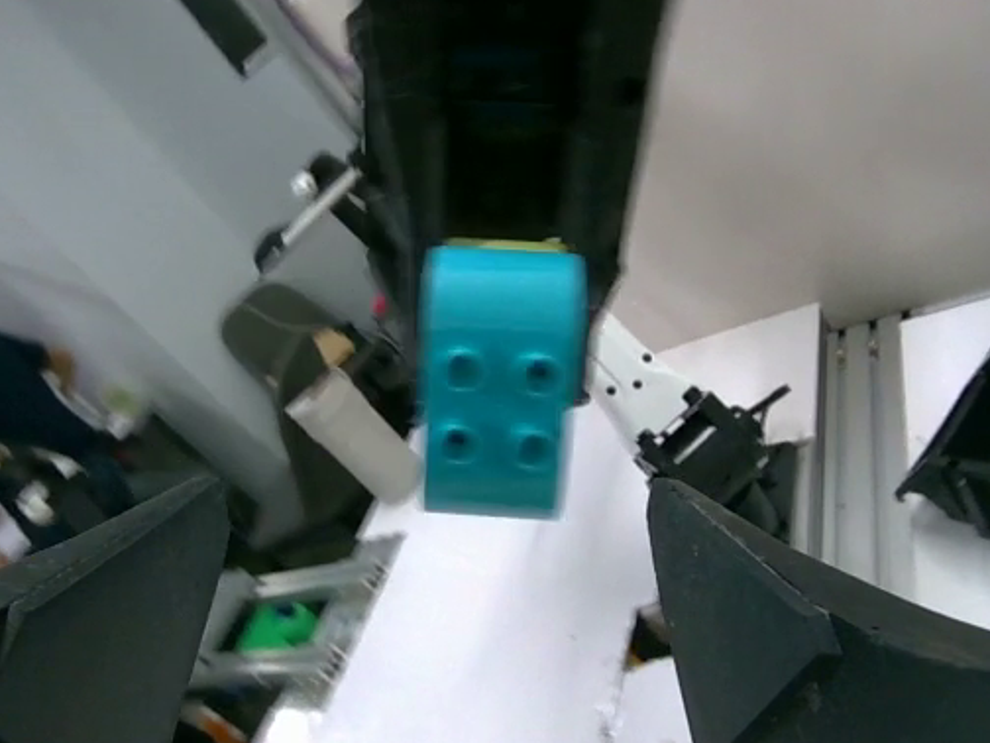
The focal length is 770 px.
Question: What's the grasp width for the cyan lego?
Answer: 34 mm

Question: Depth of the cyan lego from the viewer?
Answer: 160 mm

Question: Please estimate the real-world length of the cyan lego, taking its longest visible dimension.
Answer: 58 mm

